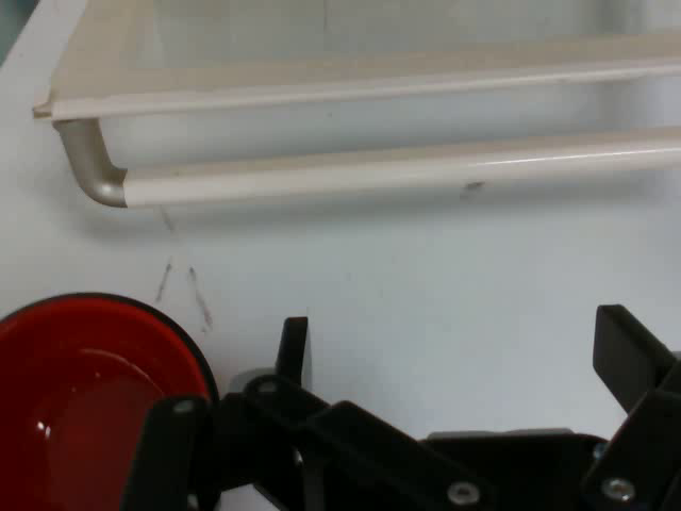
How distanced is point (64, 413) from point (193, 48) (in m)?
0.226

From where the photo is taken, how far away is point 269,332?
359mm

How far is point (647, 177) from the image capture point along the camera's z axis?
37.9 cm

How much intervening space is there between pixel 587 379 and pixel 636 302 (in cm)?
5.2

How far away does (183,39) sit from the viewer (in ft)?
1.309

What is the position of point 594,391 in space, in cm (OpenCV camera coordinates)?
(13.5, 7.3, 34.6)

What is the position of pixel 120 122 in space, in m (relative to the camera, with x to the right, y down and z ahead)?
(-0.132, -0.079, 0.389)

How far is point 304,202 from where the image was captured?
37.9cm

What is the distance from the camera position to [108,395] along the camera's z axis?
0.355 m

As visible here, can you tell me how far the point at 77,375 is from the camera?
0.353m

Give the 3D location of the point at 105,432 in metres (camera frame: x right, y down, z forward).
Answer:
(-0.126, 0.096, 0.349)

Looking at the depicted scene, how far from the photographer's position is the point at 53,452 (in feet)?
1.136

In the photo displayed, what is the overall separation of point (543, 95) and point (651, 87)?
6.4cm

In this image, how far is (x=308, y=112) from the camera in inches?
15.34

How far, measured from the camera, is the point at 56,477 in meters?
0.343
